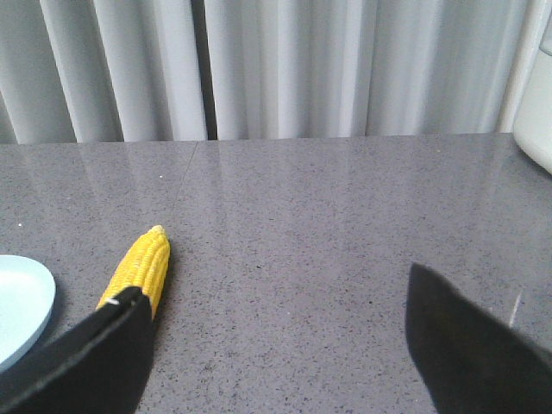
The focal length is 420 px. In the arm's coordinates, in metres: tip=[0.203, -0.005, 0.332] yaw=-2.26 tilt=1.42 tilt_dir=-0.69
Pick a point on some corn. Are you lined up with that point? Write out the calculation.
Corn: at (142, 269)
Where the gripper would land if lowered straight down: below the image
Error right in the image ≈ -0.139 m
Error up in the image ≈ 0.234 m
Image right, in the arm's axes = (cos(yaw), sin(yaw)) = (cos(-2.26), sin(-2.26)) = (-0.636, -0.772)
Image up, in the arm's axes = (-sin(yaw), cos(yaw)) = (0.772, -0.636)
Move = error right × image right + error up × image up = -0.139 × (-0.636, -0.772) + 0.234 × (0.772, -0.636) = (0.269, -0.042) m
Target = tip + move = (0.203, -0.005) + (0.269, -0.042) = (0.472, -0.047) m
Length of the move = √(0.269² + (-0.042)²) = 0.272 m
Lined up (within 0.02 m)? 0.272 ≥ 0.02, so no
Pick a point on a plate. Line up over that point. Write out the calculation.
Plate: at (28, 286)
Where the gripper would land if lowered straight down: below the image
Error right in the image ≈ -0.269 m
Error up in the image ≈ 0.253 m
Image right, in the arm's axes = (cos(yaw), sin(yaw)) = (cos(-2.26), sin(-2.26)) = (-0.636, -0.772)
Image up, in the arm's axes = (-sin(yaw), cos(yaw)) = (0.772, -0.636)
Move = error right × image right + error up × image up = -0.269 × (-0.636, -0.772) + 0.253 × (0.772, -0.636) = (0.366, 0.047) m
Target = tip + move = (0.203, -0.005) + (0.366, 0.047) = (0.569, 0.042) m
Length of the move = √(0.366² + 0.047²) = 0.369 m
Lined up before moving (within 0.02 m)? 0.369 ≥ 0.02, so no
